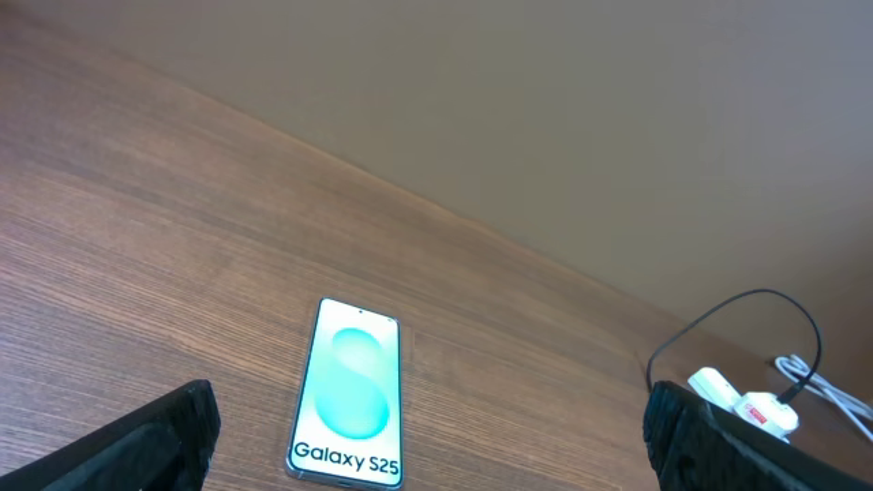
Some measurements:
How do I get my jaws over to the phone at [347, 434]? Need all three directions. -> left by 5.5 cm / down by 14.9 cm / forward by 12.1 cm
